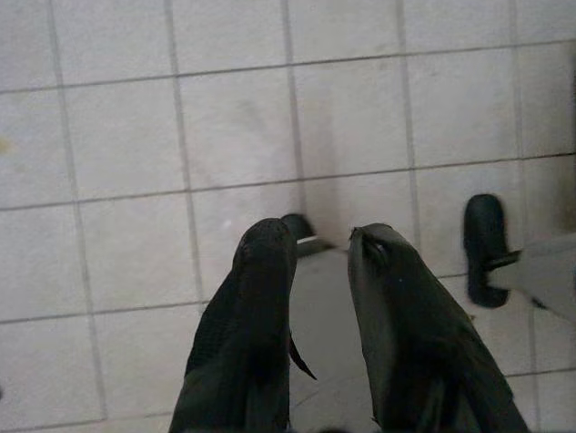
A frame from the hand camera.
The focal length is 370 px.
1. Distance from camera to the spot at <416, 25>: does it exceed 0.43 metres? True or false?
True
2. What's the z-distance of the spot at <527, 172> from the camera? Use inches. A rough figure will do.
25 inches
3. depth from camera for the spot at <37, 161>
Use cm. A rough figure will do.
64 centimetres
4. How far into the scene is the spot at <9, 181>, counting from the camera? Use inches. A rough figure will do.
26 inches
